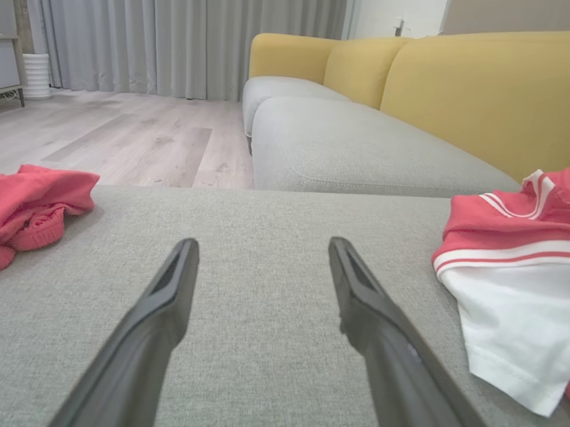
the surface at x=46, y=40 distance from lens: 3164 mm
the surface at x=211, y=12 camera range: 3263 mm
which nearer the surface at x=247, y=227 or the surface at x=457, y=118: The surface at x=247, y=227
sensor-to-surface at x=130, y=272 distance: 259 mm
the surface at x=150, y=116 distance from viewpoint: 2515 mm
